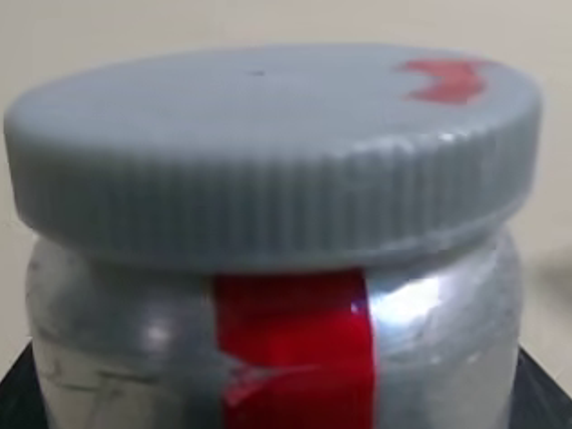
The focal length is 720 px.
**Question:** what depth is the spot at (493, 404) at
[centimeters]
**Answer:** 7.9 centimeters.

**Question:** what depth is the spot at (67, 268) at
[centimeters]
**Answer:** 7.3 centimeters.

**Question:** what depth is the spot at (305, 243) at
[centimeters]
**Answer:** 6.6 centimeters.

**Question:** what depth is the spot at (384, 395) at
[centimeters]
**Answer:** 7.0 centimeters.

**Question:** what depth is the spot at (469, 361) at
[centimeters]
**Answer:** 7.4 centimeters.

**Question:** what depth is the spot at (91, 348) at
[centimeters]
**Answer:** 7.1 centimeters.

